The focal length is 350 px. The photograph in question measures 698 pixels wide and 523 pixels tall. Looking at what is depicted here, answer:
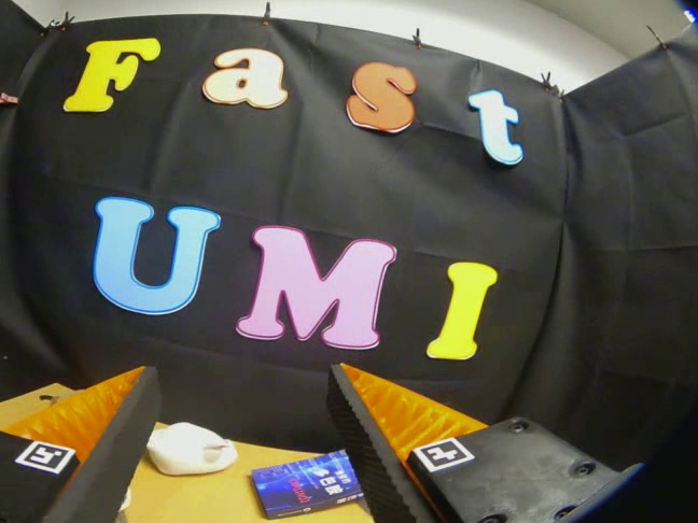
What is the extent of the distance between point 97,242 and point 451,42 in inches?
54.57

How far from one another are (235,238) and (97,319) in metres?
0.454

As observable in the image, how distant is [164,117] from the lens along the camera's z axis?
77.9cm

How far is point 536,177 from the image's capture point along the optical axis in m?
0.991

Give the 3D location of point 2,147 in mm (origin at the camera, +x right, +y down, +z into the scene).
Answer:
(-1061, -398, 648)

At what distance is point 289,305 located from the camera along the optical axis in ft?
2.746

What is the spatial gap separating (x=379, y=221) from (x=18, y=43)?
144.5cm

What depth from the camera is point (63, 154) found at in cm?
71.3

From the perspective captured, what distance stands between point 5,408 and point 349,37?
5.250 feet

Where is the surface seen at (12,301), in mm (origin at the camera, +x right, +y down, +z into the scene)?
(-977, 180, 694)

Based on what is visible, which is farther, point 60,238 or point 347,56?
point 347,56

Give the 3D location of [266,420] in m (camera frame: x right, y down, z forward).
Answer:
(-0.182, 0.478, 0.817)

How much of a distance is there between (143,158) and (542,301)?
4.159ft

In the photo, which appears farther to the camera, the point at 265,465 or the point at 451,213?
the point at 451,213

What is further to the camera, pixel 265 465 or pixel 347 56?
pixel 347 56

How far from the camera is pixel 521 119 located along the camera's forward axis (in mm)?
988

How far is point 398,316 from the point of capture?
0.906 metres

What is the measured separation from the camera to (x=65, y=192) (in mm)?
718

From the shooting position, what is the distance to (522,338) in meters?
0.996

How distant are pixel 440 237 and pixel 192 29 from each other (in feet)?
3.438

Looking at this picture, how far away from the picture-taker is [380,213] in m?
0.896
